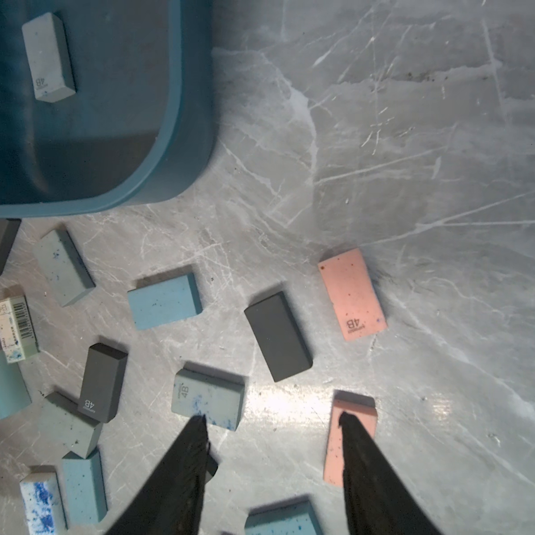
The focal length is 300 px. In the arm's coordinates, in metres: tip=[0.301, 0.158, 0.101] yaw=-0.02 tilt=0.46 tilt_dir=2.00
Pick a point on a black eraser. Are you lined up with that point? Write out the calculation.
Black eraser: pixel (276, 331)
Spot straight below the gripper: (305, 347)
Offset right in the picture ≈ -0.017 m
Offset up in the picture ≈ 0.009 m
Picture right, in the arm's axes = (cos(yaw), sin(yaw)) = (cos(-0.02), sin(-0.02)) = (1.000, -0.020)
Picture up, in the arm's axes = (-sin(yaw), cos(yaw)) = (0.020, 1.000)
Move = offset right * picture right + offset up * picture up = -0.017 * (1.000, -0.020) + 0.009 * (0.020, 1.000) = (-0.017, 0.009) m
New position = tip + move = (0.301, 0.158) + (-0.017, 0.009) = (0.284, 0.167) m
Distance to move = sqrt((-0.017)^2 + 0.009^2) = 0.019 m
Lined up (within 0.02 m)? 0.019 < 0.02, so yes
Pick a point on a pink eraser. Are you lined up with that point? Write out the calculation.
Pink eraser: pixel (347, 283)
Spot straight below the gripper: (305, 347)
Offset right in the picture ≈ 0.023 m
Offset up in the picture ≈ 0.036 m
Picture right, in the arm's axes = (cos(yaw), sin(yaw)) = (cos(-0.02), sin(-0.02)) = (1.000, -0.020)
Picture up, in the arm's axes = (-sin(yaw), cos(yaw)) = (0.020, 1.000)
Move = offset right * picture right + offset up * picture up = 0.023 * (1.000, -0.020) + 0.036 * (0.020, 1.000) = (0.024, 0.036) m
New position = tip + move = (0.301, 0.158) + (0.024, 0.036) = (0.325, 0.194) m
Distance to move = sqrt(0.024^2 + 0.036^2) = 0.043 m
Lined up (within 0.02 m)? 0.043 >= 0.02, so no
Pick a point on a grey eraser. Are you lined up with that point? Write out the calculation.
Grey eraser: pixel (44, 36)
Spot straight below the gripper: (305, 347)
Offset right in the picture ≈ -0.166 m
Offset up in the picture ≈ 0.178 m
Picture right, in the arm's axes = (cos(yaw), sin(yaw)) = (cos(-0.02), sin(-0.02)) = (1.000, -0.020)
Picture up, in the arm's axes = (-sin(yaw), cos(yaw)) = (0.020, 1.000)
Move = offset right * picture right + offset up * picture up = -0.166 * (1.000, -0.020) + 0.178 * (0.020, 1.000) = (-0.162, 0.181) m
New position = tip + move = (0.301, 0.158) + (-0.162, 0.181) = (0.139, 0.339) m
Distance to move = sqrt((-0.162)^2 + 0.181^2) = 0.243 m
Lined up (within 0.02 m)? 0.243 >= 0.02, so no
